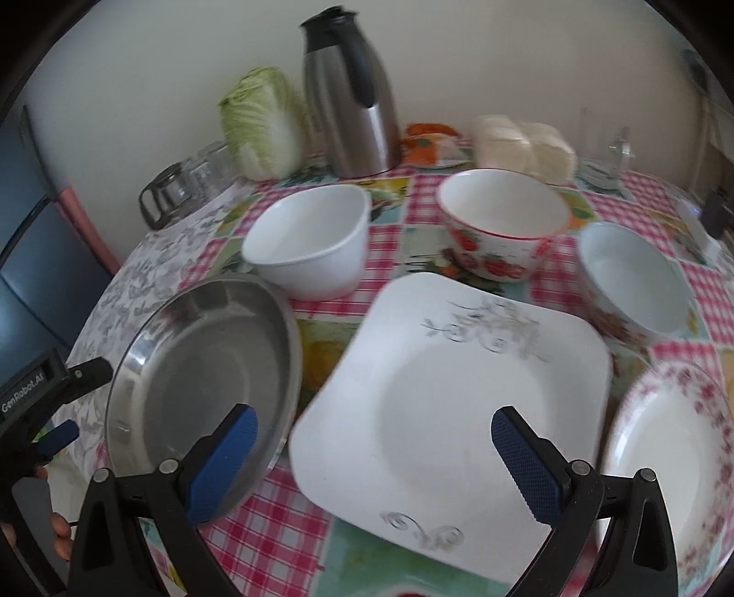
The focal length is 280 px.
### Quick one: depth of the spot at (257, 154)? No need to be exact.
Seen from the camera, the spot at (257, 154) lies at a depth of 37 centimeters.

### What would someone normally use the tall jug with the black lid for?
Keeping drinks hot and pouring them

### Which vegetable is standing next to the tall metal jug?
A pale green cabbage

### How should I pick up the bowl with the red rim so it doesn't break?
Gently, with a secure grip

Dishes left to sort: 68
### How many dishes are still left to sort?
68 dishes

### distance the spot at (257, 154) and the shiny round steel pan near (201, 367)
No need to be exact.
The real-world distance between the spot at (257, 154) and the shiny round steel pan near (201, 367) is approximately 35 centimeters.

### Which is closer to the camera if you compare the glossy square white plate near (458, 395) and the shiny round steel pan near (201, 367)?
Of the glossy square white plate near (458, 395) and the shiny round steel pan near (201, 367), the one in front from the camera's view is the glossy square white plate.

